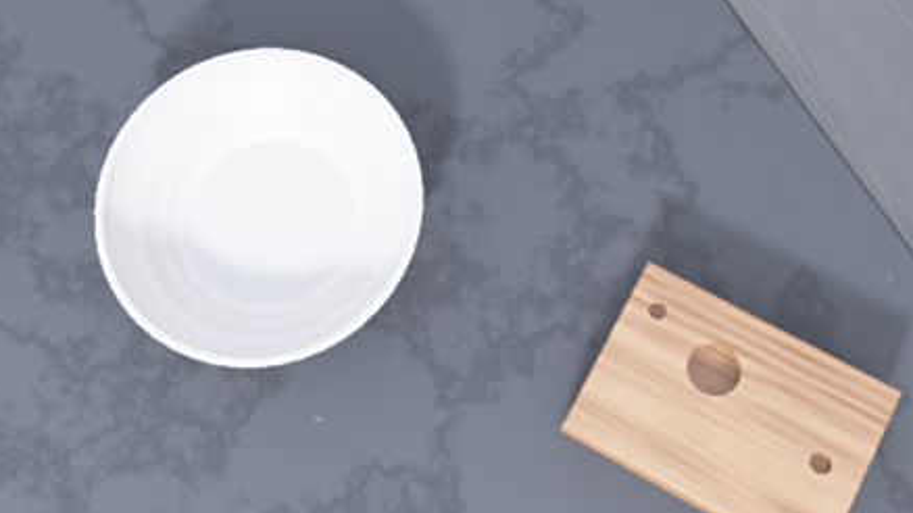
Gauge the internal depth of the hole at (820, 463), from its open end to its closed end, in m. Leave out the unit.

0.004

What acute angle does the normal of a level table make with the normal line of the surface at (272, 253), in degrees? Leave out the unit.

0

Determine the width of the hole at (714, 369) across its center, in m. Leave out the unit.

0.016

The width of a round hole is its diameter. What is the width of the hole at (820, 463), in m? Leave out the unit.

0.007

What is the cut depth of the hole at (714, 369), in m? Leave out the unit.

0.008

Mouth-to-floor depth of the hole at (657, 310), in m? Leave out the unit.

0.004

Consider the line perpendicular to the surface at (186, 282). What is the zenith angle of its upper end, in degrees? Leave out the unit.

35

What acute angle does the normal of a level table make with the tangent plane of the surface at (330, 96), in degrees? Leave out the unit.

44

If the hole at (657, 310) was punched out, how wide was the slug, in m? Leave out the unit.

0.006

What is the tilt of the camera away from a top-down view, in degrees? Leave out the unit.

14

